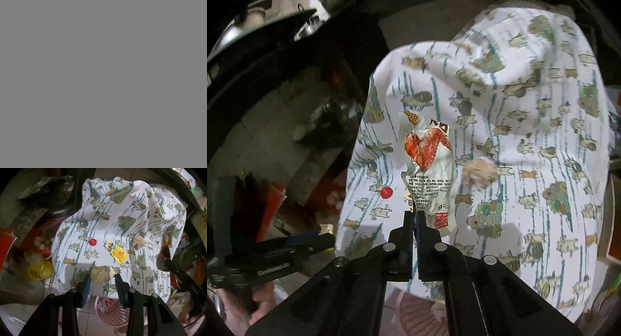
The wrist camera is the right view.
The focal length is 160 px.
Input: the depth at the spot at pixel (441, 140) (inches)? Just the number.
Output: 5.6
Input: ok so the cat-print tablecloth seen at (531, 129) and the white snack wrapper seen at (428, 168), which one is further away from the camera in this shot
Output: cat-print tablecloth
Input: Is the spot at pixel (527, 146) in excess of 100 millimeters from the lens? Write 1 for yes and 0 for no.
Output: 1
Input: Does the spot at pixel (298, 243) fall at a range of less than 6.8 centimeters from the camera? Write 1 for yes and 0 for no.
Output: 0
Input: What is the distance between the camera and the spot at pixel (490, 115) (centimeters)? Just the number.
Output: 24.8
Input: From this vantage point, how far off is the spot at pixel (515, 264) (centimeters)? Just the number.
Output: 17.9
